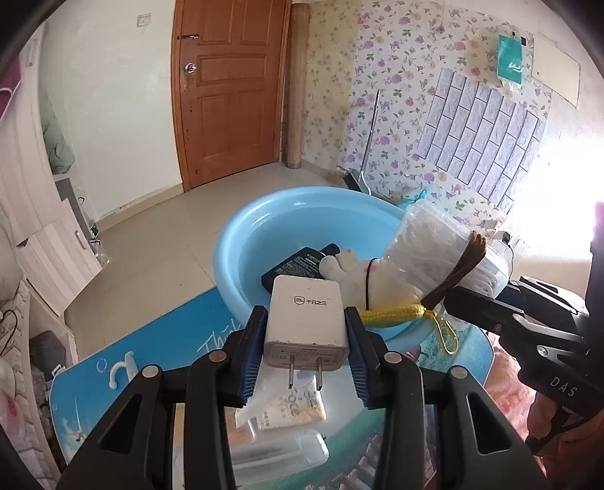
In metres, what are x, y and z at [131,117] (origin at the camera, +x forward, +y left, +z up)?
(0.912, 1.018, 0.805)

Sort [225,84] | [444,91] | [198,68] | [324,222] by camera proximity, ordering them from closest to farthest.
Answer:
[324,222] → [444,91] → [198,68] → [225,84]

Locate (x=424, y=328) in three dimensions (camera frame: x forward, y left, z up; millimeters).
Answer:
(165, -99, -63)

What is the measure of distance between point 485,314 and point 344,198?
264mm

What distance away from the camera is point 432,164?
1.139 metres

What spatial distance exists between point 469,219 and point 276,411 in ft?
4.619

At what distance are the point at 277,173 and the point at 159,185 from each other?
930 mm

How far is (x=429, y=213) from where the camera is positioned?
0.117 metres

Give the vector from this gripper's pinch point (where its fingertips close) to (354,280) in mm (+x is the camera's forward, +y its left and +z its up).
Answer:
(69, -45, 10)

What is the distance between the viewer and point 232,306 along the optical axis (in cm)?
17.5

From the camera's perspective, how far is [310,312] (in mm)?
110

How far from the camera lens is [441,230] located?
4.35 inches

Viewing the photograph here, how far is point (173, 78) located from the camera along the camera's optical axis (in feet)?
3.096

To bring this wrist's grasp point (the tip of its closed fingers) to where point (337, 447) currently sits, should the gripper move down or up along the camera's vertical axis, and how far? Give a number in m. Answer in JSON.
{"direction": "down", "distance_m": 0.155}

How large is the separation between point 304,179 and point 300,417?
174.3cm

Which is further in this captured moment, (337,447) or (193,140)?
(193,140)

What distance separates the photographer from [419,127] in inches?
42.57

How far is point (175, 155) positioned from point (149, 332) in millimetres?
1467

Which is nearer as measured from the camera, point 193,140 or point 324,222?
point 324,222

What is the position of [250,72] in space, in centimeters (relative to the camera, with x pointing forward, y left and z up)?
(126.4, 38.1, 129.0)

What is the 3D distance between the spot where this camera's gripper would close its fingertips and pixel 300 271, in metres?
0.180

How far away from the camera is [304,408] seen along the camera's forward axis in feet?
0.594

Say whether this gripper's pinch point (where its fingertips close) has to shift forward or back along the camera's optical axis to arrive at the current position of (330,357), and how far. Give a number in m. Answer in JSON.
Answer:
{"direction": "back", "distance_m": 0.033}

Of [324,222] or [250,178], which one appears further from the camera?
[250,178]

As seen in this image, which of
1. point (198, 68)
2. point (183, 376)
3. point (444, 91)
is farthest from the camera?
point (198, 68)

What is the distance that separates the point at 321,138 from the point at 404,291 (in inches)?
68.32

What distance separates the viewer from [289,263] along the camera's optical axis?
0.314 meters
